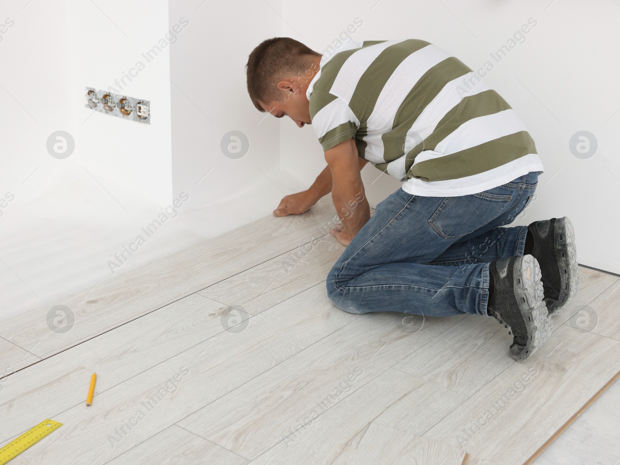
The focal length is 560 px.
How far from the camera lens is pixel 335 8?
6.05 ft

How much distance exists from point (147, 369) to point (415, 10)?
1268 millimetres

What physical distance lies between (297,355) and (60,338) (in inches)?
20.2

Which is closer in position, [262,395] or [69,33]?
[262,395]

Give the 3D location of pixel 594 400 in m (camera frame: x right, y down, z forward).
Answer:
(0.54, 0.32, 1.07)

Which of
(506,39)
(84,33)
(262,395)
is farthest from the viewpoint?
(84,33)

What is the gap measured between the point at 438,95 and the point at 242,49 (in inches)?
36.3

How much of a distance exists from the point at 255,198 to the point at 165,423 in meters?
1.10

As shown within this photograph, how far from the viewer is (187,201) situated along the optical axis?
6.16ft

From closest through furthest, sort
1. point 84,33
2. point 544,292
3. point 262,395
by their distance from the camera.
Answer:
point 262,395 → point 544,292 → point 84,33

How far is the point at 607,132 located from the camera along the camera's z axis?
1.45 metres

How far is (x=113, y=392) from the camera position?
1060mm

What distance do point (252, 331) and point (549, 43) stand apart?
107 cm

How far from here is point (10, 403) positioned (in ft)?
3.39

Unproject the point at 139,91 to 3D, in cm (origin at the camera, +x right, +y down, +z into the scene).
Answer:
(-54, -45, 179)

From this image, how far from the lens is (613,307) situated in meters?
1.38

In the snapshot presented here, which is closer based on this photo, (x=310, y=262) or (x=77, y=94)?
(x=310, y=262)

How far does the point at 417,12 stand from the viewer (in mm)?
1683

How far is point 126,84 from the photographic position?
180 cm

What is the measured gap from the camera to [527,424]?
3.29ft

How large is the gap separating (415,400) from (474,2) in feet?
3.67

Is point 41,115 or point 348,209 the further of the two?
point 41,115

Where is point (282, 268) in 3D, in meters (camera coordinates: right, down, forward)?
(-0.08, 0.10, 1.55)
